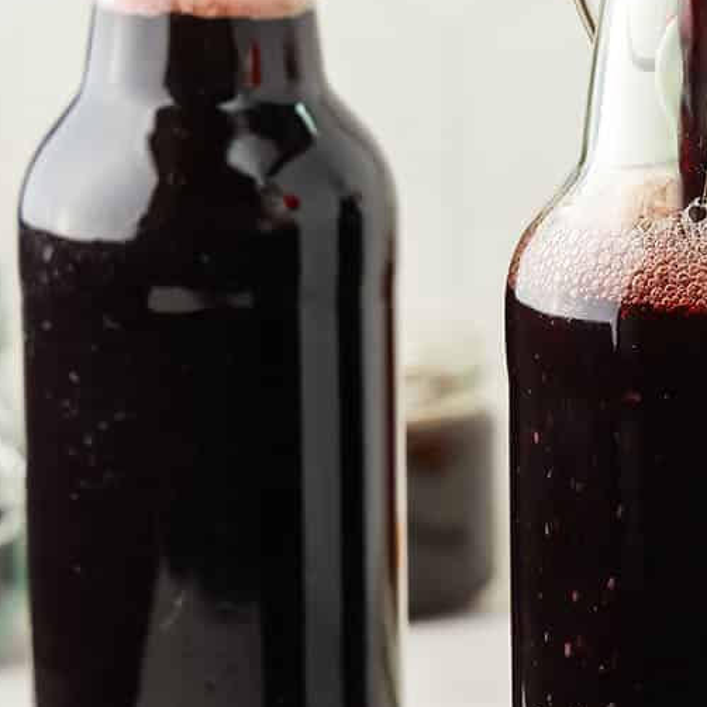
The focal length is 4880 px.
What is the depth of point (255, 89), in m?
0.864
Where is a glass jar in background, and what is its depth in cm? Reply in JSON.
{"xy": [445, 469], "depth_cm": 114.8}
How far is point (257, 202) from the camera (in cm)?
86.1
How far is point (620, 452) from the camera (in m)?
0.790
